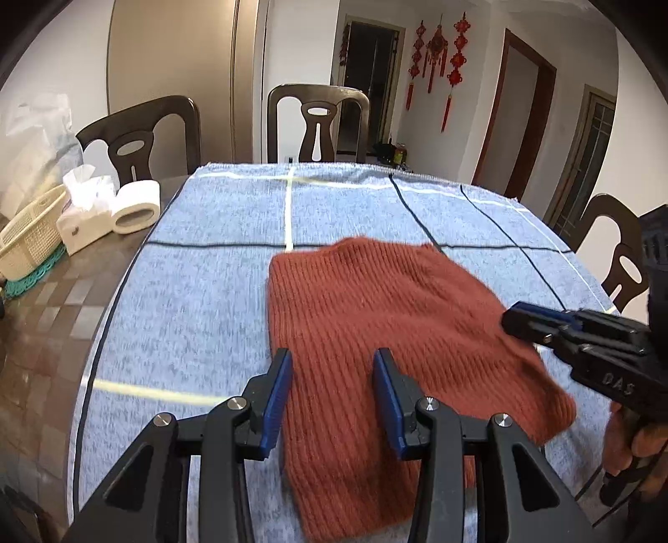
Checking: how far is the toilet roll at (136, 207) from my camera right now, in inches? 10.3 inches
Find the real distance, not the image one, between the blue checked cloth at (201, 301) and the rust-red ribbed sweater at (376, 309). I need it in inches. 5.3 inches
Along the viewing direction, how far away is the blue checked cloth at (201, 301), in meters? 0.188 meters
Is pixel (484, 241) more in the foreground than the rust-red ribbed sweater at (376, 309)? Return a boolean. False
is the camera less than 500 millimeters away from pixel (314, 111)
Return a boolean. False
